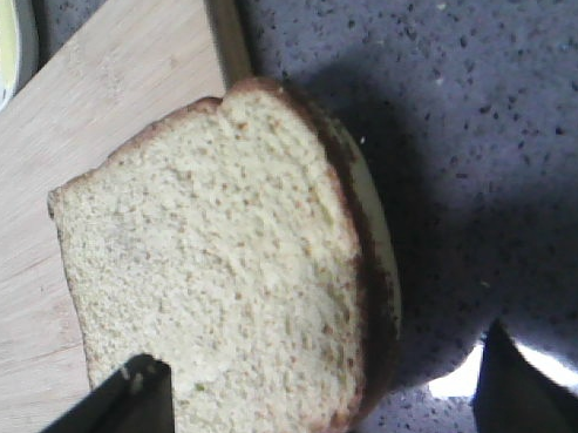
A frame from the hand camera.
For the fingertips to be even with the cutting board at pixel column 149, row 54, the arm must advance thirteen centimetres.
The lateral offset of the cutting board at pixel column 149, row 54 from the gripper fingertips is six centimetres left.
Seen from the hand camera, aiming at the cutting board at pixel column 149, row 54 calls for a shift up.
